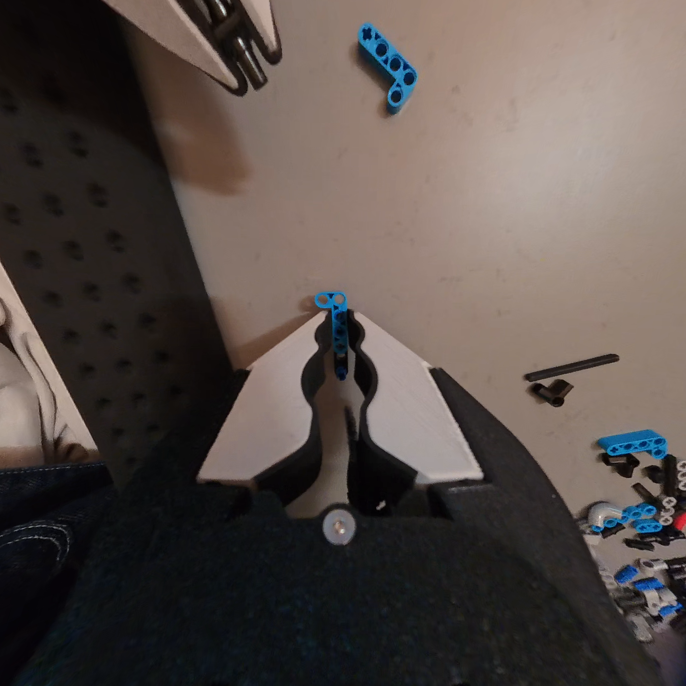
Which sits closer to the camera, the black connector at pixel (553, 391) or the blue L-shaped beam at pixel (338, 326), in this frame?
The blue L-shaped beam is closest.
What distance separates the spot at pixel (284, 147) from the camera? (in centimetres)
About 14.3 centimetres.
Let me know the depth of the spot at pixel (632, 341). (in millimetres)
The spot at pixel (632, 341) sits about 160 millimetres away.
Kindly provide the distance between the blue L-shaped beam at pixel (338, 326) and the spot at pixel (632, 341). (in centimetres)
About 16.4 centimetres, straight-line.
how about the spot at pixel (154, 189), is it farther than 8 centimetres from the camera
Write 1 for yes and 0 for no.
1
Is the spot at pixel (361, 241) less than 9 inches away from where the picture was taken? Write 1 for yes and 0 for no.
1
